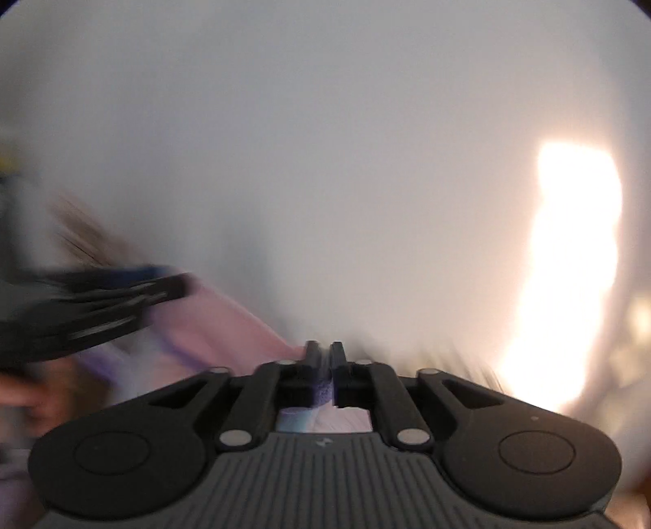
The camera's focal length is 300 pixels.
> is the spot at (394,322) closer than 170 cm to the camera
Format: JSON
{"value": true}
